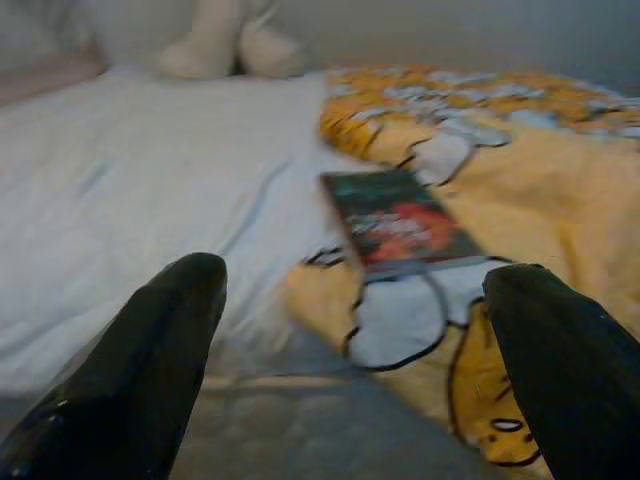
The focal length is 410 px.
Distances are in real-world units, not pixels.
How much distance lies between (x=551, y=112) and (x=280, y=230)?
2.353 feet

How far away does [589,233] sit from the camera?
416 mm

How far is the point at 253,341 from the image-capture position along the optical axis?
15.79 inches

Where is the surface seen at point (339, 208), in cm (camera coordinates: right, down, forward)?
(1.8, -3.8, 47.6)

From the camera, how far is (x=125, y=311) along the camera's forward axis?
7.3 cm

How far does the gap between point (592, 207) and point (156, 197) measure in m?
0.531

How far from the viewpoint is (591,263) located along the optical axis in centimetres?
40.1

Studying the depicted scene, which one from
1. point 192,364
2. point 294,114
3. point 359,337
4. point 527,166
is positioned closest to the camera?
point 192,364

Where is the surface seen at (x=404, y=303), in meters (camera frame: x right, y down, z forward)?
(0.076, 0.060, 0.391)

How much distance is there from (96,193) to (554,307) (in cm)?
62.3

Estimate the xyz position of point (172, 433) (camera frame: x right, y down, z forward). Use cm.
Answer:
(-2.6, 3.3, 7.1)

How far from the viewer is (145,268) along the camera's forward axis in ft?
1.431

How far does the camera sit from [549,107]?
91.4 centimetres

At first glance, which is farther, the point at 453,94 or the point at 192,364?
the point at 453,94

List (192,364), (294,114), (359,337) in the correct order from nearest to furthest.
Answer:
(192,364) < (359,337) < (294,114)

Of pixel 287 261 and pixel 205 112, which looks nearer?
pixel 287 261

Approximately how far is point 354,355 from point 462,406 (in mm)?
117

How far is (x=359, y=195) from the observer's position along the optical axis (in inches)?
19.71

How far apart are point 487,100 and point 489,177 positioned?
23.42 inches

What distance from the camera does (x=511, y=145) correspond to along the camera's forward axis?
522 mm

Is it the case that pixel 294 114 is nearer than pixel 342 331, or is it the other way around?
pixel 342 331

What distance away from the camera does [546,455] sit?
0.077 meters

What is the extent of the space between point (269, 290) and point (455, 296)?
0.598 feet
